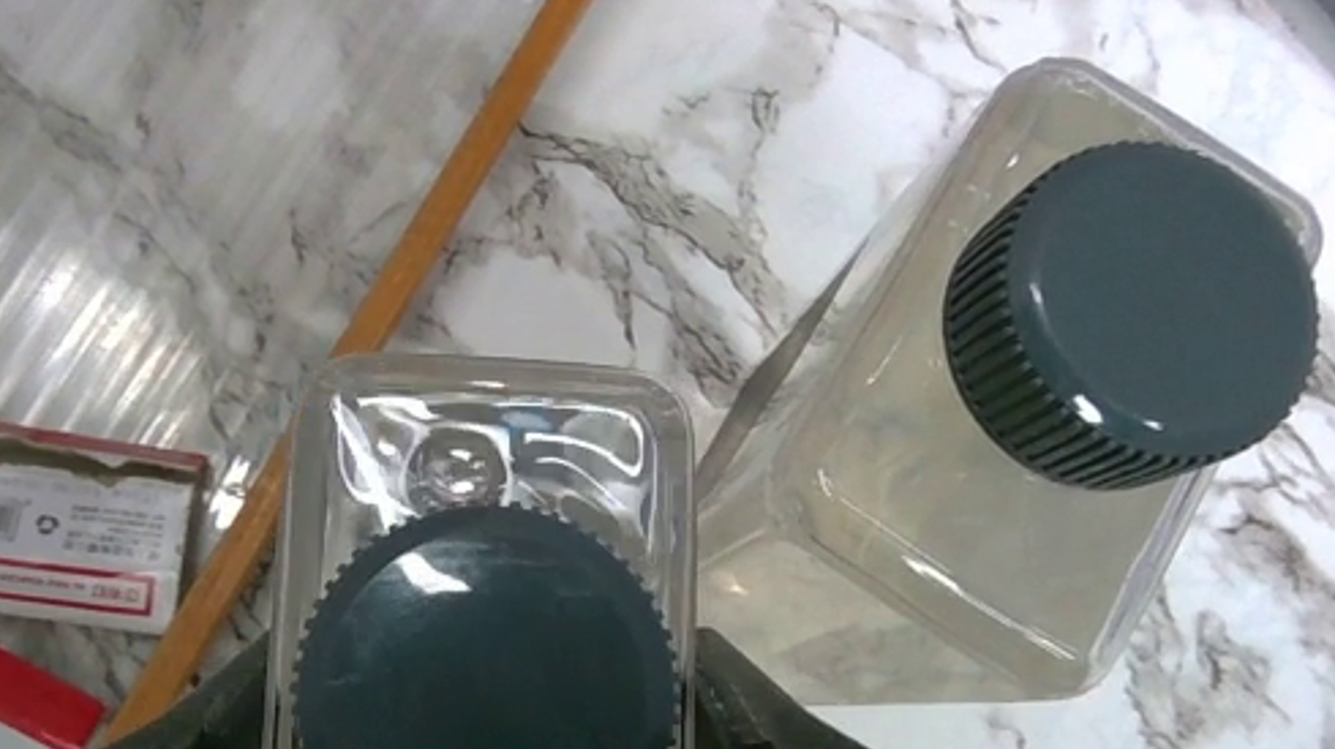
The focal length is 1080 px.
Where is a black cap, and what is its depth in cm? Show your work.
Pixel: (1126, 311)
Endpoints: (1055, 169), (1202, 464)
Span in the image = √((1202 - 1055)² + (464 - 169)²) = 330 px
True span ≈ 3.3 cm
Distance from the camera = focal length · true span / span in the image = 1080 · 3.3 / 330 = 10.8 cm
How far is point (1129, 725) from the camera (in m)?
0.28
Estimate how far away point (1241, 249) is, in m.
0.11
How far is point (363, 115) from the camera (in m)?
0.30
